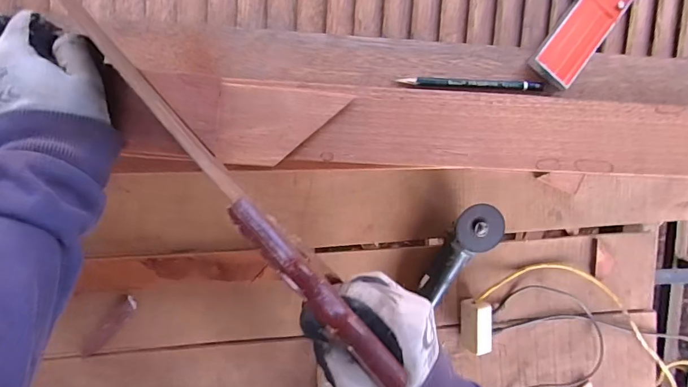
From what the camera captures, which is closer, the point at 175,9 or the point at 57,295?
the point at 57,295

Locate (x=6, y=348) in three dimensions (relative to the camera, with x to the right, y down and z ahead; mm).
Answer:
(-167, 77, 219)

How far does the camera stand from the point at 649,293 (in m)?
0.984

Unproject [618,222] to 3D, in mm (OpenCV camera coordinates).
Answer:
(611, 65, 987)

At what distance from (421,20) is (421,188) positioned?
54.6cm

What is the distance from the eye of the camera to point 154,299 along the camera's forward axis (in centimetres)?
91.6

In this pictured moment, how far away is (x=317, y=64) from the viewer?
38.1 cm

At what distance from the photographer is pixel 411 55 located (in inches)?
15.32

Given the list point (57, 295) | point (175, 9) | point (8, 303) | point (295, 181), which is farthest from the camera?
point (295, 181)

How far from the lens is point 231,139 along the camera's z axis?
361mm

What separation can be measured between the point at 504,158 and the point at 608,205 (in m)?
0.715

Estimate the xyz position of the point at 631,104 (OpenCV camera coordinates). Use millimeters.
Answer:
(255, -79, 394)

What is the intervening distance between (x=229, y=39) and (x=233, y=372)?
0.818 metres

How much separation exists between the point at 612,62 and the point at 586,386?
0.893 meters

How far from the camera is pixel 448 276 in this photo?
0.914m

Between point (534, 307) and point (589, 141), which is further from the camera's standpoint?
point (534, 307)

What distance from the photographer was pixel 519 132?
0.392 meters

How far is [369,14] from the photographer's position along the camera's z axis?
0.394 metres

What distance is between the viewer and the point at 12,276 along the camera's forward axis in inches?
9.21

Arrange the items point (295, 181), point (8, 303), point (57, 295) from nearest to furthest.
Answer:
1. point (8, 303)
2. point (57, 295)
3. point (295, 181)

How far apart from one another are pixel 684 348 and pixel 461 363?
2.571ft

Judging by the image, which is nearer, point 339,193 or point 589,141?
point 589,141

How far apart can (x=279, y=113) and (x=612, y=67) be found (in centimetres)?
30.4
